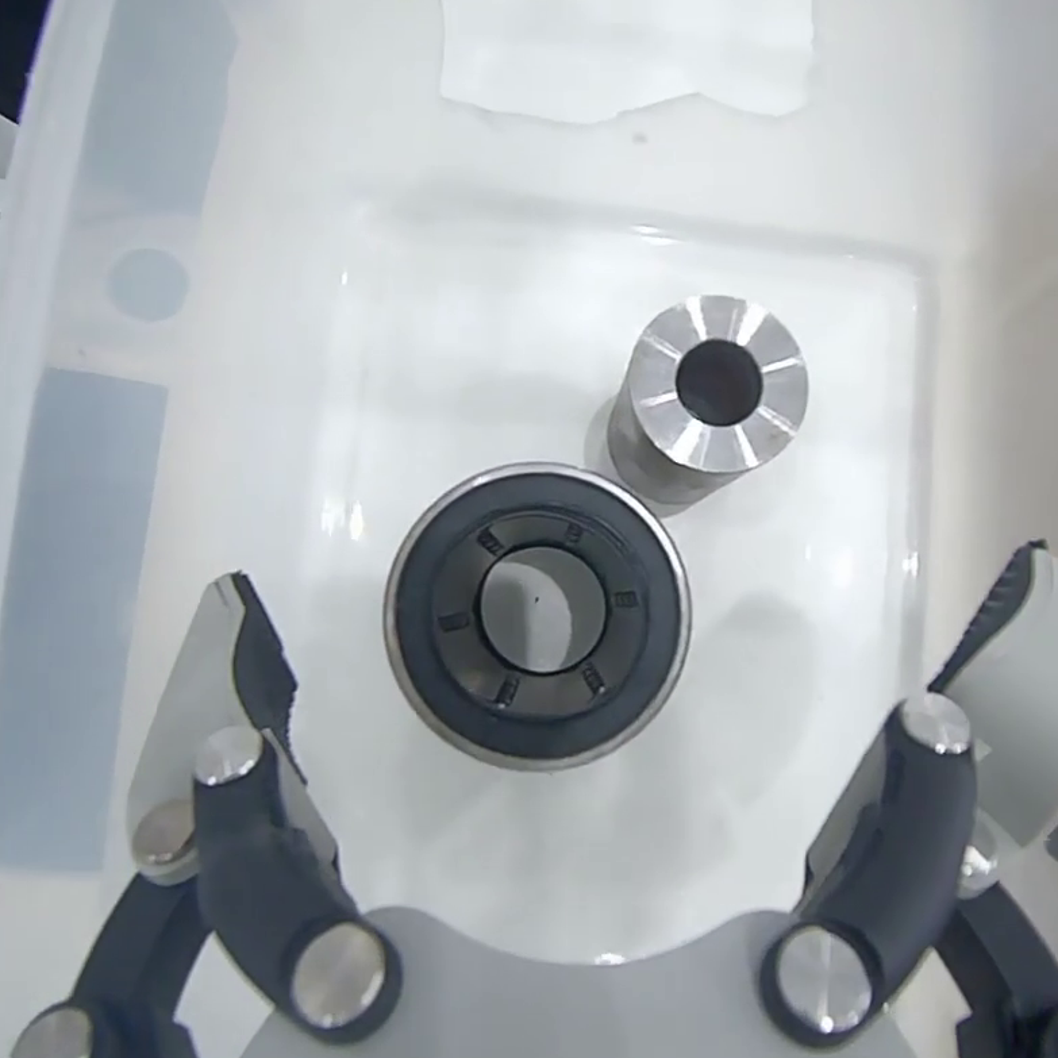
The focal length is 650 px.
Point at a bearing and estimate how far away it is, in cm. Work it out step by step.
Pixel: (429, 619)
Endpoints: (401, 550), (673, 686)
Apparent span = √((673 - 401)² + (686 - 550)²) = 304 px
Real span ≈ 5.0 cm
Depth = focal length × real span / apparent span = 650 × 5.0 / 304 = 10.7 cm
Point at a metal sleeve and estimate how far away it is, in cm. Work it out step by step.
Pixel: (714, 399)
Endpoints: (658, 315), (741, 474)
Apparent span = √((741 - 658)² + (474 - 315)²) = 179 px
Real span ≈ 3.8 cm
Depth = focal length × real span / apparent span = 650 × 3.8 / 179 = 13.8 cm
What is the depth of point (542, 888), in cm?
17.2
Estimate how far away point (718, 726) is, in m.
0.179
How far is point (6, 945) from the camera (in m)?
0.080
